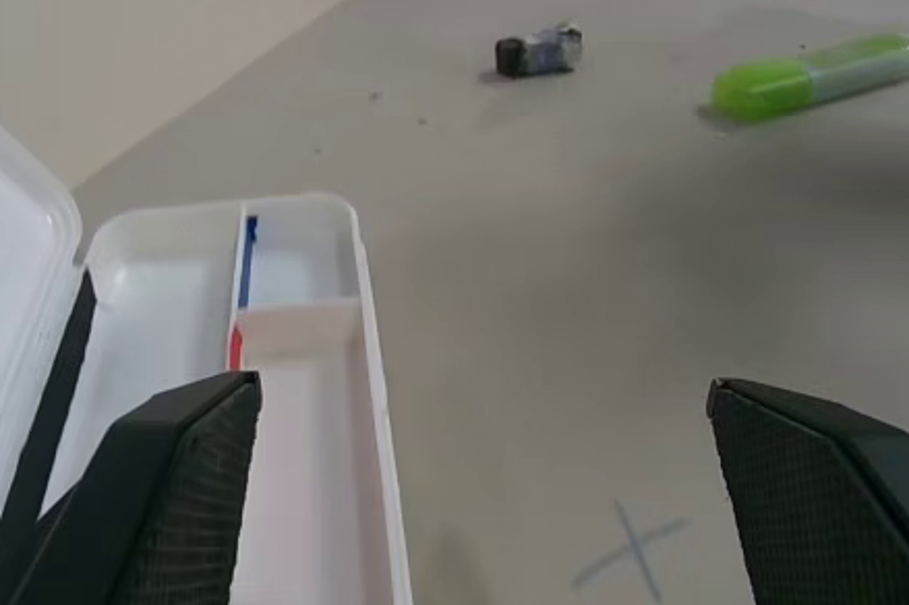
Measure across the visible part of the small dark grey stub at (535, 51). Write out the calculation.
True span ≈ 3.9 cm
Edges: (496, 57), (580, 46)
Span in pixels = sqrt((580 - 496)^2 + (57 - 46)^2) = 85 px
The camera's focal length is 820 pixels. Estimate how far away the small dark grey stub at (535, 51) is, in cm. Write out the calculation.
Distance from the camera = focal length * true span / span in pixels = 820 * 3.9 / 85 = 37.6 cm
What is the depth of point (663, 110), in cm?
35.5
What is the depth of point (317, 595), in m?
0.175
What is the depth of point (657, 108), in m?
0.357
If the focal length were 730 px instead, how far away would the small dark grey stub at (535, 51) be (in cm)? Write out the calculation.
Distance from the camera = focal length * true span / span in pixels = 730 * 3.9 / 85 = 33.5 cm
